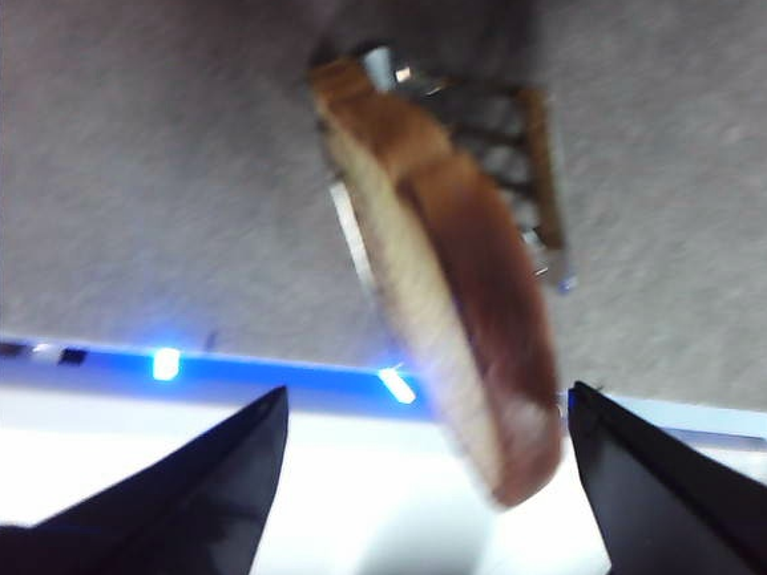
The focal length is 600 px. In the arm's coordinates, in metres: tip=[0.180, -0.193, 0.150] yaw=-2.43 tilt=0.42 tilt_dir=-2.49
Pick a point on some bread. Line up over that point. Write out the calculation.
Bread: pixel (445, 282)
Where the gripper would land: (287, 237)
Error right in the picture ~ 0.013 m
Error up in the picture ~ 0.022 m, after correcting for the viewing angle (in raw pixels, the point is below the landing spot)
Picture right, in the arm's axes = (cos(yaw), sin(yaw)) = (cos(-2.43), sin(-2.43)) = (-0.757, -0.653)
Picture up, in the arm's axes = (-sin(yaw), cos(yaw)) = (0.653, -0.757)
Move = error right * picture right + error up * picture up = 0.013 * (-0.757, -0.653) + 0.022 * (0.653, -0.757) = (0.005, -0.025) m
Goal = tip + move = (0.180, -0.193) + (0.005, -0.025) = (0.185, -0.218) m
Distance to move = sqrt(0.005**2 + (-0.025)**2) = 0.025 m
Lined up to begin with (within 0.02 m)? 0.025 >= 0.02, so no
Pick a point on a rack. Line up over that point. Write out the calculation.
Rack: pixel (535, 162)
Where the gripper would land: (287, 237)
Error right in the picture ~ 0.113 m
Error up in the picture ~ 0.023 m
Picture right, in the arm's axes = (cos(yaw), sin(yaw)) = (cos(-2.43), sin(-2.43)) = (-0.757, -0.653)
Picture up, in the arm's axes = (-sin(yaw), cos(yaw)) = (0.653, -0.757)
Move = error right * picture right + error up * picture up = 0.113 * (-0.757, -0.653) + 0.023 * (0.653, -0.757) = (-0.071, -0.091) m
Goal = tip + move = (0.180, -0.193) + (-0.071, -0.091) = (0.109, -0.284) m
Distance to move = sqrt((-0.071)**2 + (-0.091)**2) = 0.115 m
Lined up to begin with (within 0.02 m)? 0.115 >= 0.02, so no
